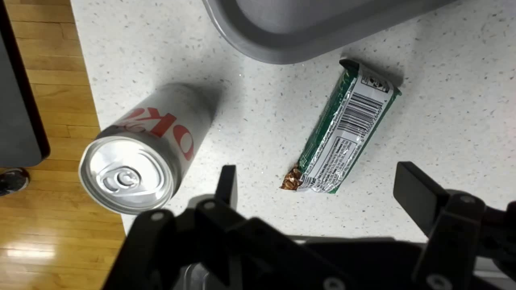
Query: How wide must the gripper open to fit around the can located at (151, 149)?
Result: 5.1 centimetres.
Query: Which is closest to the camera between the green bar located at (342, 133) and the can located at (151, 149)?
Result: The can.
Query: The can located at (151, 149), length end to end?
Result: 11.3 centimetres.
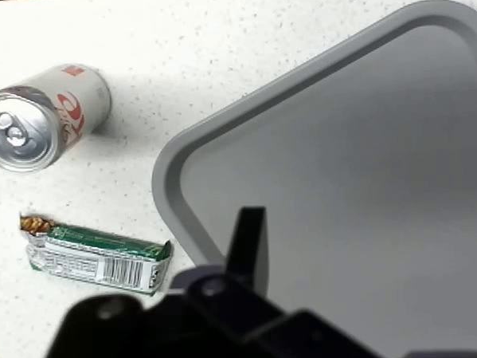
Query: How wide must the gripper open to fit around the green bar located at (99, 258)?
Result: 4.5 centimetres.
Query: The green bar located at (99, 258), length end to end?
Result: 12.1 centimetres.
